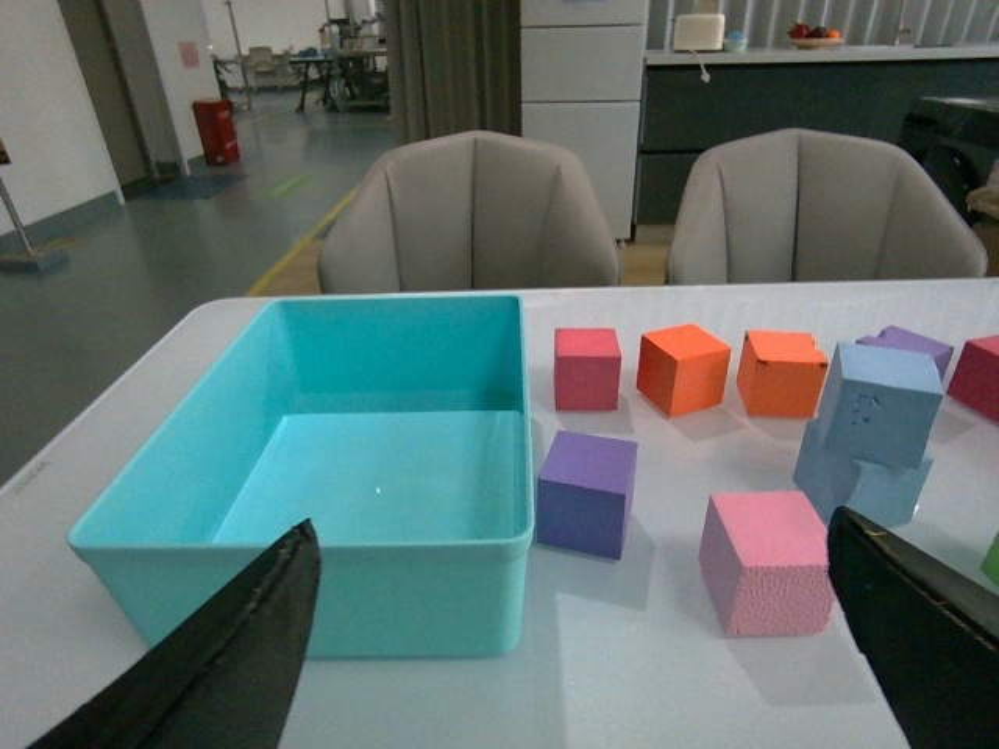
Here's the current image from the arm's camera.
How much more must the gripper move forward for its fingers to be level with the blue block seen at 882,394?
25.8 cm
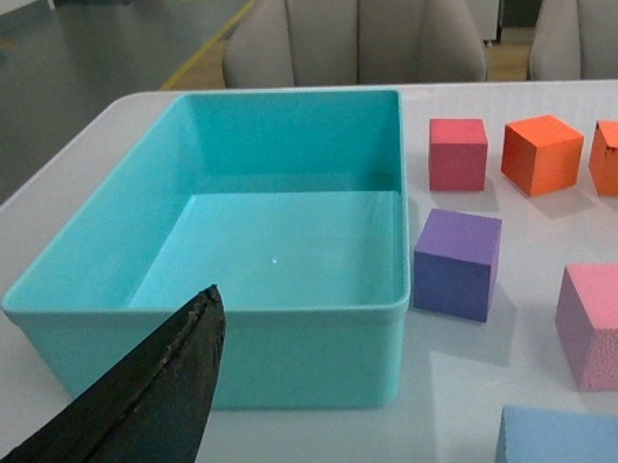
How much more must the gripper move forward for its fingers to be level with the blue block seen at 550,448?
8.5 cm
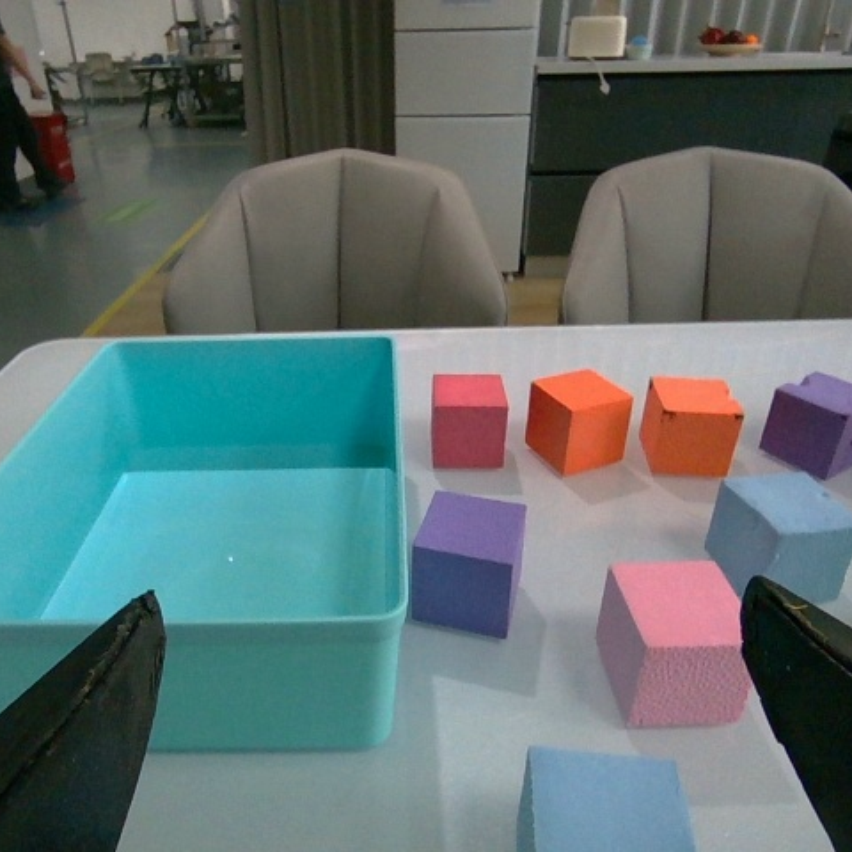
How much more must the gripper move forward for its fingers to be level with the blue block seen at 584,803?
8.5 cm
